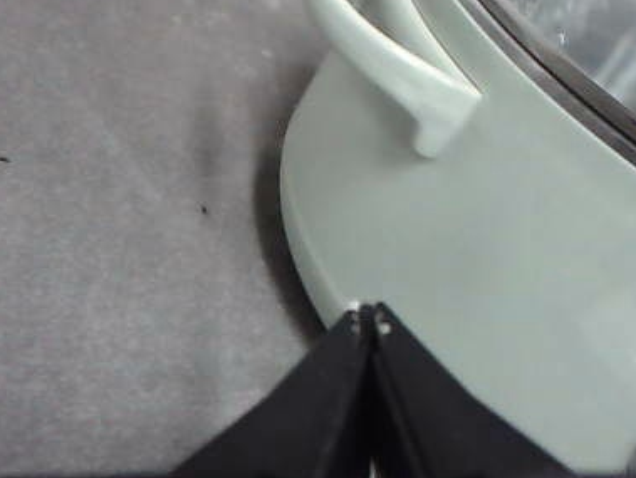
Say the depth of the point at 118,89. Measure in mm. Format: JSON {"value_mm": 333}
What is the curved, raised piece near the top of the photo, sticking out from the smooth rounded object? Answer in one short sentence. It is a handle.
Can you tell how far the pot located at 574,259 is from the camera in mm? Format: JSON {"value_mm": 189}
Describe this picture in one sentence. A smooth, pale green piece of what looks like cookware, with a curved handle and a clear part at the top right, sits on a mottled grey surface, with dark gripper fingers at the bottom.
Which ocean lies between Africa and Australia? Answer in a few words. The Indian Ocean
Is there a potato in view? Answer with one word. No
